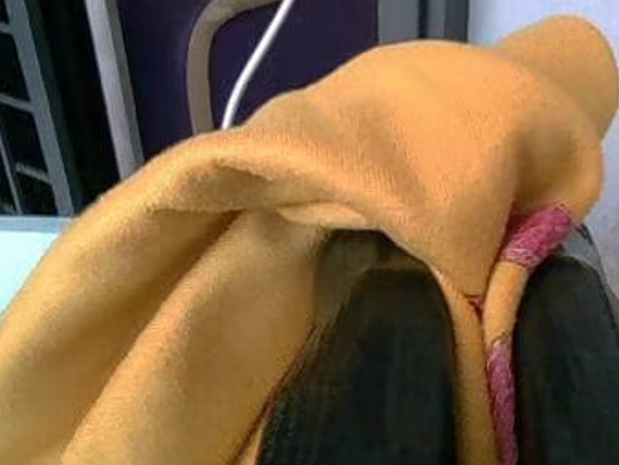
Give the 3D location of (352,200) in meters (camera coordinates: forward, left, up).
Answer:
(0.075, -0.004, 0.003)

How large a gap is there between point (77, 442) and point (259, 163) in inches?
1.55

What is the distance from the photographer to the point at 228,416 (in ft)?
0.298

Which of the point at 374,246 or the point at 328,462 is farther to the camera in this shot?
the point at 374,246

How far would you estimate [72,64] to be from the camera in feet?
4.185

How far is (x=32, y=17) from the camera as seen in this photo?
3.739ft

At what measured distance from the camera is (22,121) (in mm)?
1322

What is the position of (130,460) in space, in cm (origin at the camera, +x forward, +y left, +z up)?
(8.6, 1.9, -2.5)

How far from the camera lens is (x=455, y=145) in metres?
0.077

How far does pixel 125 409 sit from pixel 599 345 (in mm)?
53

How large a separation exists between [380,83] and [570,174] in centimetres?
2.5

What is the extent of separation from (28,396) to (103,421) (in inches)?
0.58

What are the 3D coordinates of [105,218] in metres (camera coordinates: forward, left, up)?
(0.094, 0.024, 0.002)

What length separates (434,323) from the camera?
0.066 m

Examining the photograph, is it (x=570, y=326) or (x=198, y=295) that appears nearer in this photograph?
(x=570, y=326)

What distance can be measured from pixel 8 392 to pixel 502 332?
0.063 m

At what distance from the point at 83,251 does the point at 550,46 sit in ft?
0.214

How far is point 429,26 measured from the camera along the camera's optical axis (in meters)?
0.736

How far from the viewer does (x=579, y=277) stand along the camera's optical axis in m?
0.070

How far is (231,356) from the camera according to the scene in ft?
0.301

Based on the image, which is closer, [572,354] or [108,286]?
[572,354]
